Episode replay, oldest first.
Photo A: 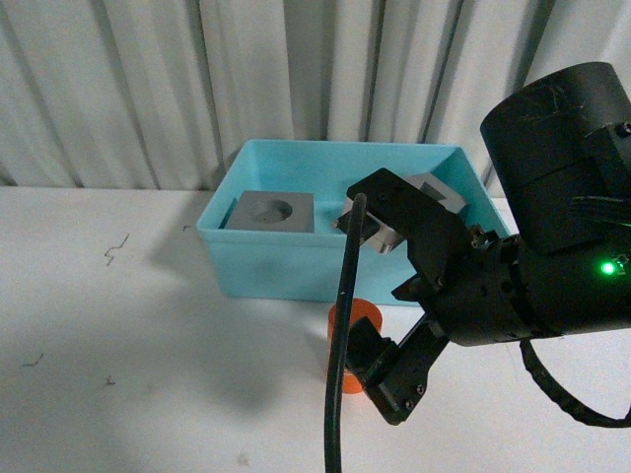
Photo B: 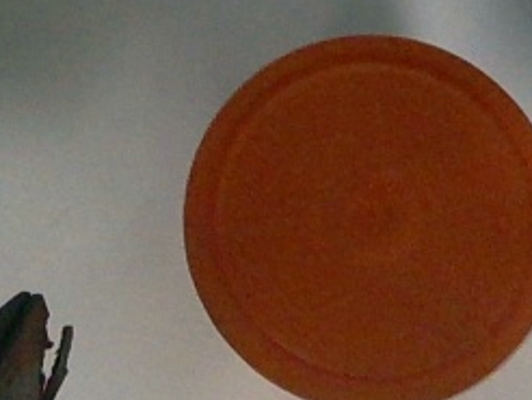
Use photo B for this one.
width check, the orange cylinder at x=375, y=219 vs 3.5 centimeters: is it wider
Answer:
yes
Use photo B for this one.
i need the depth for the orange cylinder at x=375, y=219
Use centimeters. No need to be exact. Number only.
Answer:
10
